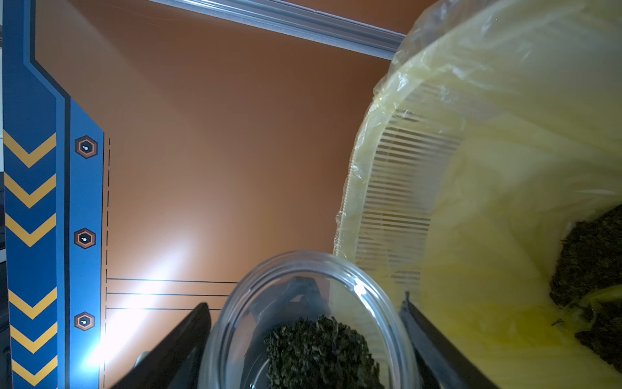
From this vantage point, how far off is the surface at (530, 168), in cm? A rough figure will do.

Somewhere near 22 centimetres.

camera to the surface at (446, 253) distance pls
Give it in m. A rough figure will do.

0.25 metres.

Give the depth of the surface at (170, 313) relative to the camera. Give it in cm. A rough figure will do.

It's roughly 57 centimetres from the lens.

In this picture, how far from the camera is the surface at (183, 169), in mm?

It's about 533 millimetres away.

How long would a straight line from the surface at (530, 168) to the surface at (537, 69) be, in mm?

It's about 173 millimetres.

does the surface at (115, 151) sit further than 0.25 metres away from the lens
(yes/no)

Yes

